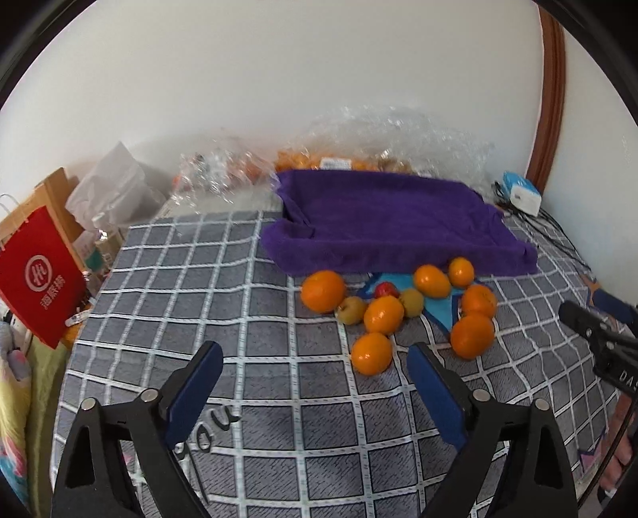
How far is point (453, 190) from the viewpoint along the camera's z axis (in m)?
0.380

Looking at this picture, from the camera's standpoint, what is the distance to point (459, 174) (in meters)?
0.450

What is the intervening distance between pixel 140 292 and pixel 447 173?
573 mm

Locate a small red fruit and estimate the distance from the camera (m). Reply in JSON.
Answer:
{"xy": [386, 289], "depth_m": 0.219}

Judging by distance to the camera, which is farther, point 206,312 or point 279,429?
point 206,312

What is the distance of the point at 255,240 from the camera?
28.9cm

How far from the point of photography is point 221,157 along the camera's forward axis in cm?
35.7

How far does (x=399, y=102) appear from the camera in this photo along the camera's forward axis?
0.417m

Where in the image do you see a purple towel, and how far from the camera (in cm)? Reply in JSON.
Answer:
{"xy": [390, 222], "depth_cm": 32.1}

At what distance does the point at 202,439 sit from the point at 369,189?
0.402 meters

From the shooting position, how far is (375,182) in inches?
15.11

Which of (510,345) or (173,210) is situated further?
(173,210)

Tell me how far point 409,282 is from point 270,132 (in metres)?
0.436

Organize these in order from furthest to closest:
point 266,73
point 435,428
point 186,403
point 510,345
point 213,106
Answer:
point 213,106
point 266,73
point 510,345
point 435,428
point 186,403

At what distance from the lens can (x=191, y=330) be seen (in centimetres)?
20.0

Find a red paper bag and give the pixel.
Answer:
[39, 274]

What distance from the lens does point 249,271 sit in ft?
0.822

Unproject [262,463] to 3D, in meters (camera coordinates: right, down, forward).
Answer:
(-0.035, 0.125, 0.126)

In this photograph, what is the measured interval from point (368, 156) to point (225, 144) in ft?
0.917

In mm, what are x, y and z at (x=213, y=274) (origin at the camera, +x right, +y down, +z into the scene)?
(-111, -2, 253)
